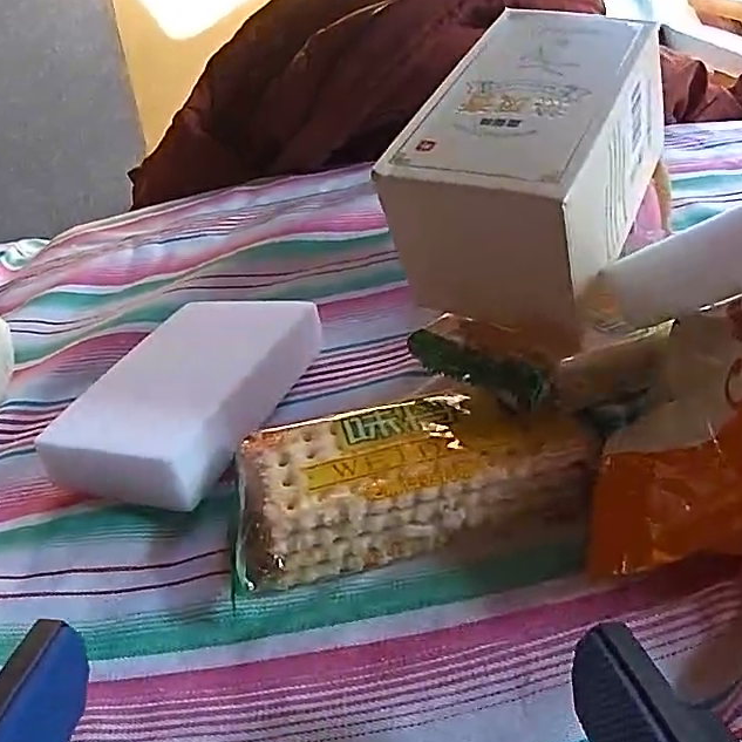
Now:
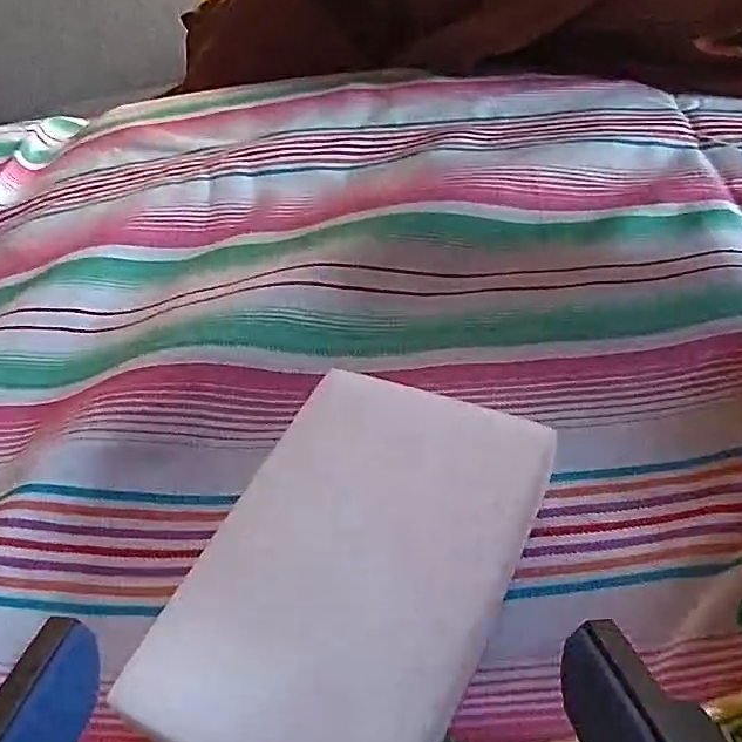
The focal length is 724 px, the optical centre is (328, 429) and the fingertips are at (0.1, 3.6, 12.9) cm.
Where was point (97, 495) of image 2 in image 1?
[45, 404]
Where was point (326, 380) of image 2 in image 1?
[182, 309]
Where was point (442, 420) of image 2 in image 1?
[247, 309]
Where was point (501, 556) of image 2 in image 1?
[272, 352]
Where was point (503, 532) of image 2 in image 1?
[275, 340]
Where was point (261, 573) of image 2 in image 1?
[128, 381]
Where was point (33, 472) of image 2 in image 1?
[7, 394]
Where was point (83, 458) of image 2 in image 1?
[40, 386]
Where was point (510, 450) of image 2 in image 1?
[285, 312]
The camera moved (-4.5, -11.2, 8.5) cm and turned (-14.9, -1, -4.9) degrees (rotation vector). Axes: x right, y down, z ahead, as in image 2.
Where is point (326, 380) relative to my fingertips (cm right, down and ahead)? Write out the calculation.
Match in image 1: (182, 309)
Lens distortion: small
Without the rotation = (182, 309) rotated by (14.9, 1, 4.9) degrees = (204, 90)
Shift in y = 90 - 380 = -290 px
Pixels from centre = 90 - 429 = -339 px
Depth = (focal length · move down - pixels from centre · move ahead) / shift = (724 · (-11.2) - (-339) · 8.5) / (-290) = (-8108.8 - (-2881.5)) / (-290) = -5227.3 / (-290) = 18.0 cm
Right of the camera = (x - centre x) · depth / focal length = (326 - 328) · 18.0 / 724 = 0.0 cm
Down from the camera = (y - centre y) · depth / focal length = (380 - 429) · 18.0 / 724 = -1.2 cm
Offset = (right, down, depth) - fingertips = (0.0, -1.2, 18.0) - (0.1, 3.6, 12.9) = (-0.1, -4.8, 5.1) cm
Between the fingers? no
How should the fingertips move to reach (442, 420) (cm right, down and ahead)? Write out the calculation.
Match in image 1: (247, 309)
Lens distortion: small
Without the rotation = (247, 309) rotated by (14.9, 1, 4.9) degrees = (274, 96)
Shift in y = 96 - 420 = -324 px
Pixels from centre = 96 - 429 = -333 px
Depth = (focal length · move down - pixels from centre · move ahead) / shift = (724 · (-11.2) - (-333) · 8.5) / (-324) = (-8108.8 - (-2830.5)) / (-324) = -5278.3 / (-324) = 16.3 cm
Right of the camera = (x - centre x) · depth / focal length = (442 - 328) · 16.3 / 724 = 2.6 cm
Down from the camera = (y - centre y) · depth / focal length = (420 - 429) · 16.3 / 724 = -0.2 cm
Offset = (right, down, depth) - fingertips = (2.6, -0.2, 16.3) - (0.1, 3.6, 12.9) = (2.5, -3.8, 3.4) cm
Between the fingers? no
